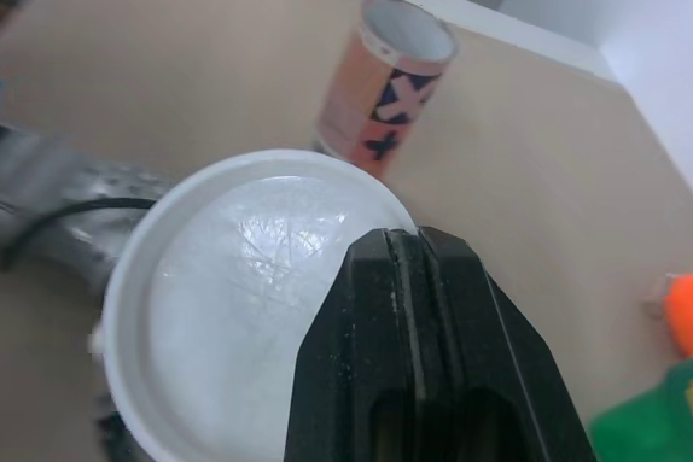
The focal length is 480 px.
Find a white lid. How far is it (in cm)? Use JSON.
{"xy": [226, 270], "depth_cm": 10.4}
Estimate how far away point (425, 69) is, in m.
0.284
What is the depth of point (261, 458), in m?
0.091
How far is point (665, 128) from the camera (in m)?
0.645
